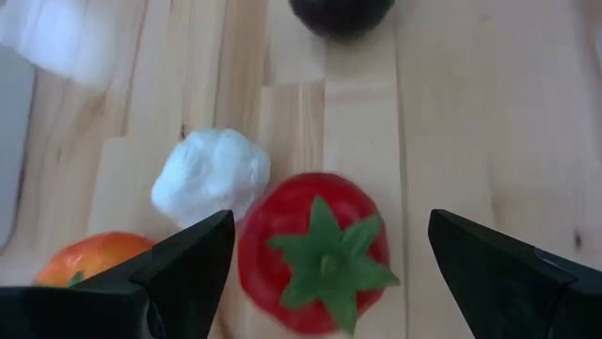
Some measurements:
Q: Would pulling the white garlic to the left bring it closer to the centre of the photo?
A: No
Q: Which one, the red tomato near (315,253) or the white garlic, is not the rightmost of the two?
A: The white garlic
